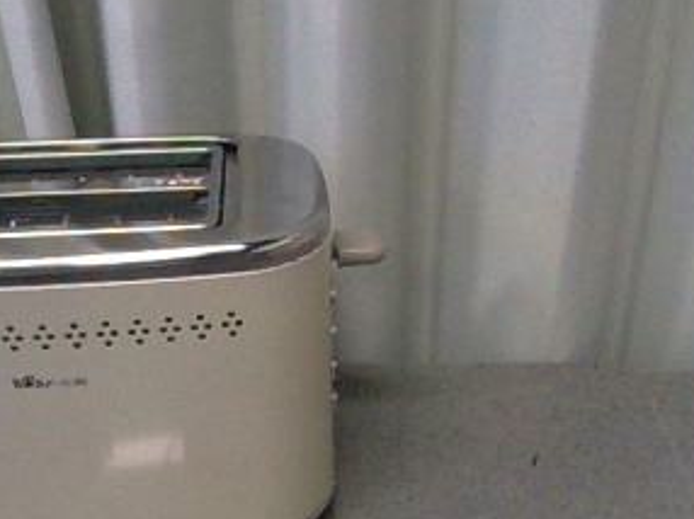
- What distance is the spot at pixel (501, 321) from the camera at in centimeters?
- Around 67.8 cm.
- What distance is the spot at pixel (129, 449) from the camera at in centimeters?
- Around 43.8 cm.
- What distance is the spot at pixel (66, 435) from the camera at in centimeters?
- Around 43.2 cm.
